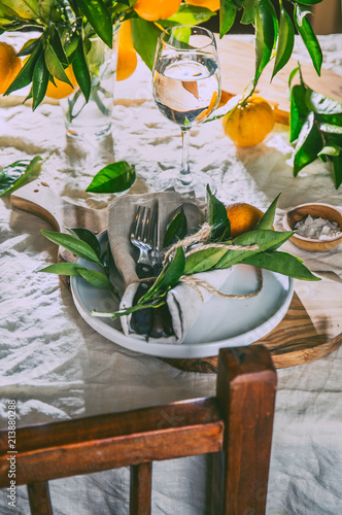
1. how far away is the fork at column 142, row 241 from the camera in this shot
Roughly 109.0 cm.
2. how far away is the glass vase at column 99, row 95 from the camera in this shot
Roughly 133.2 cm.
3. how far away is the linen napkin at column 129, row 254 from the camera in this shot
Roughly 106.7 cm.
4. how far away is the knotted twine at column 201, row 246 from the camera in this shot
Roughly 101.8 cm.
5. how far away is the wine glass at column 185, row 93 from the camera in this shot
Roughly 118.7 cm.
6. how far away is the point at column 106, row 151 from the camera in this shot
Roughly 137.8 cm.
